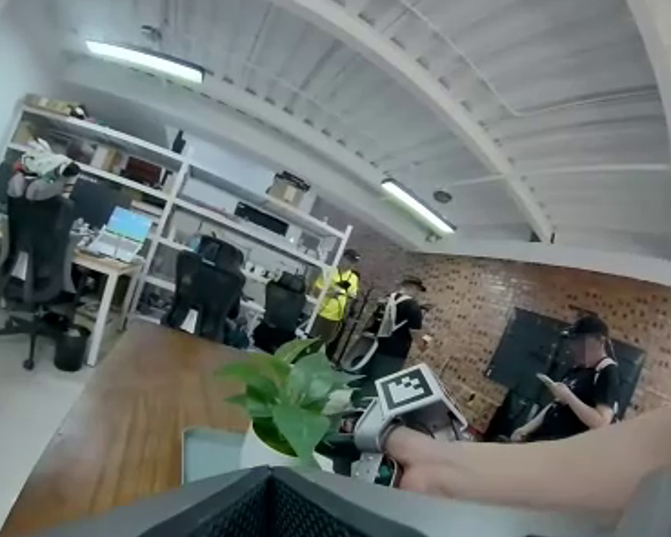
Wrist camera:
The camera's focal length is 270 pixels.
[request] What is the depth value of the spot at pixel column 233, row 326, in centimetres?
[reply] 200.5 centimetres
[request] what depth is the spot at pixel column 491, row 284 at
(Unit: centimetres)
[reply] 364.5 centimetres
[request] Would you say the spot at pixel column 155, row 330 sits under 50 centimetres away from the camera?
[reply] no
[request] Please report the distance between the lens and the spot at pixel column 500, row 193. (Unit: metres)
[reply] 3.246 metres
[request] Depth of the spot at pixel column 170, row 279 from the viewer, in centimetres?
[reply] 268.9 centimetres
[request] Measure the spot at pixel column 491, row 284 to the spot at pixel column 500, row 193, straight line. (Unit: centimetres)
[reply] 117.0 centimetres
